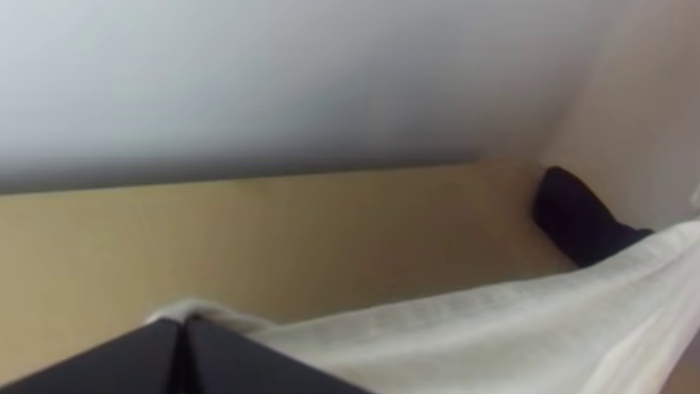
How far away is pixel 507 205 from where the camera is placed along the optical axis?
0.799 m

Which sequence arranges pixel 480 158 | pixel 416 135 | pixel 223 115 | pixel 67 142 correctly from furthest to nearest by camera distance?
pixel 480 158, pixel 416 135, pixel 223 115, pixel 67 142

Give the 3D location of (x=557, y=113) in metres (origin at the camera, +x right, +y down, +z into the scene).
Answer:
(0.486, -0.180, 1.183)

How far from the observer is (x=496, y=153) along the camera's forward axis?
3.679ft

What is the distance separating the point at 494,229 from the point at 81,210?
0.526 m

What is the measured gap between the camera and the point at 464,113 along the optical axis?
94.5 cm

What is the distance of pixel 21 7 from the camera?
0.405m

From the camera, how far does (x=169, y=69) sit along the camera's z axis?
549 mm

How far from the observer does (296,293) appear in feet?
1.630

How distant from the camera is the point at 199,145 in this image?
0.652 m

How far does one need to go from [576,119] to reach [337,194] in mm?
844

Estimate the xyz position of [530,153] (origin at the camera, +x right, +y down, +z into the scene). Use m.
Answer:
(0.433, -0.097, 1.242)

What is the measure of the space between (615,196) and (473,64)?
608mm

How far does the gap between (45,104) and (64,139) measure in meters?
0.054

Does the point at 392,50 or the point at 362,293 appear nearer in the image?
the point at 362,293

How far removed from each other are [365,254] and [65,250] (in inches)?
11.94

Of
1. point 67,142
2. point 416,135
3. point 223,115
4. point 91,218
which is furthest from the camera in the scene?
point 416,135

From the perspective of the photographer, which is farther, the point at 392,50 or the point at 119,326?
the point at 392,50

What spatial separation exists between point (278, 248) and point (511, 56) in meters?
0.595

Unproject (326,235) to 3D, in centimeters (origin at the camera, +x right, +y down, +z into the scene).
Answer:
(-2.4, 4.0, 57.3)

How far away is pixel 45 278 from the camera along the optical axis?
382mm

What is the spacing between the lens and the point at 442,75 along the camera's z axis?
830 millimetres

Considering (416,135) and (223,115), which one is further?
(416,135)
